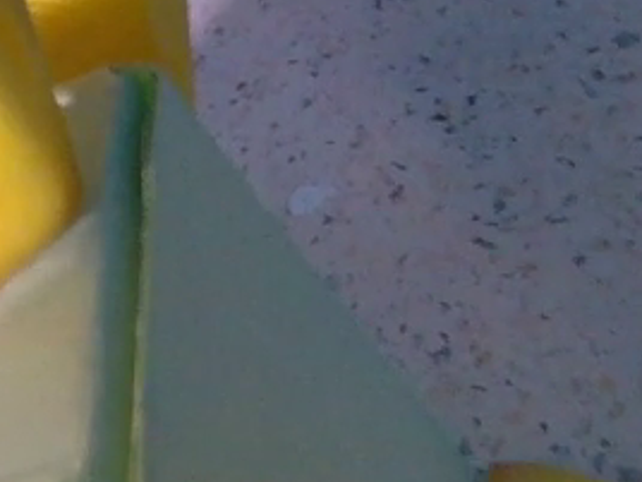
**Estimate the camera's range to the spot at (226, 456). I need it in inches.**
2.7 inches

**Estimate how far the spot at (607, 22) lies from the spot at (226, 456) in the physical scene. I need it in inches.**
5.8 inches

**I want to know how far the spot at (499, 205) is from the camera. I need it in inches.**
7.0 inches

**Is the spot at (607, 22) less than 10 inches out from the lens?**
Yep

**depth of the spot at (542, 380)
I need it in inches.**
6.2 inches

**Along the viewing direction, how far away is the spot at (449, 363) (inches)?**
6.5 inches

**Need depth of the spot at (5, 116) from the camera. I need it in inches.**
2.3 inches

